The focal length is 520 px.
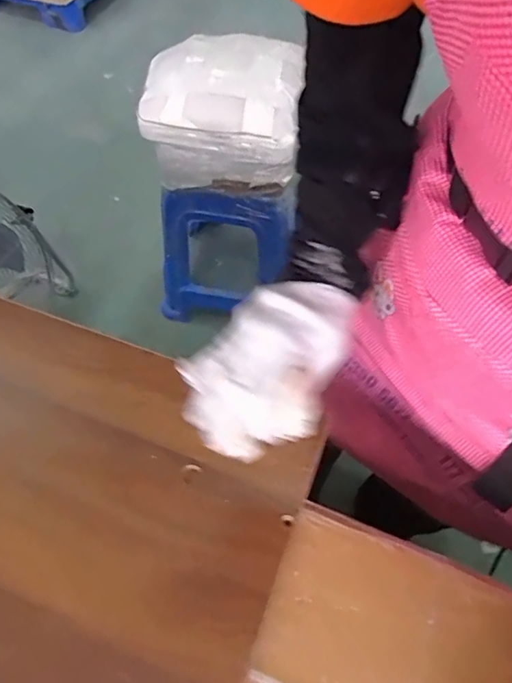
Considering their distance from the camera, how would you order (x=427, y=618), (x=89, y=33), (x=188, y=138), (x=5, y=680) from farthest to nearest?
1. (x=89, y=33)
2. (x=188, y=138)
3. (x=427, y=618)
4. (x=5, y=680)

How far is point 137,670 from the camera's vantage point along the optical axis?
32.7cm

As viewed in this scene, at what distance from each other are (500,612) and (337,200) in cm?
30.4

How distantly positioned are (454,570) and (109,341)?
1.062 feet

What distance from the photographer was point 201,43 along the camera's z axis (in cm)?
97.7

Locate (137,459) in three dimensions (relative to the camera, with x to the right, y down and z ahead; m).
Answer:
(-0.091, 0.089, 0.396)

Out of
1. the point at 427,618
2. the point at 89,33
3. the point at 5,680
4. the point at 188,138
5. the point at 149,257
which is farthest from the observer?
the point at 89,33

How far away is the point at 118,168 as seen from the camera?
203.1 centimetres

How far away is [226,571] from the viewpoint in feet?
1.180

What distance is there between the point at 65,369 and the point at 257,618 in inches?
9.71

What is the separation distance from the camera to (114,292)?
161.6 cm

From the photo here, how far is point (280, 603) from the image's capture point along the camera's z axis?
0.368 m

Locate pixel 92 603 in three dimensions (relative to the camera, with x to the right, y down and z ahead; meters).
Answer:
(-0.107, 0.170, 0.341)

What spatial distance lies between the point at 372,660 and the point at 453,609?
6.5 cm

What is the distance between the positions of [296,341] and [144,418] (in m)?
0.137

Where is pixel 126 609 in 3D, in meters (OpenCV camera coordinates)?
(-0.085, 0.174, 0.342)

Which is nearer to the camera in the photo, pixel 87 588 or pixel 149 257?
pixel 87 588

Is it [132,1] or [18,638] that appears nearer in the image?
[18,638]

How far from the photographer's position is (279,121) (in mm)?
877

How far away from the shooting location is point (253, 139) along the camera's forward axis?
0.890m

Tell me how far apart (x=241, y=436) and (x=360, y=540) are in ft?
0.375

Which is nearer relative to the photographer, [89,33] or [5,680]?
[5,680]

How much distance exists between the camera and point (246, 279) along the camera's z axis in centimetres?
146.9
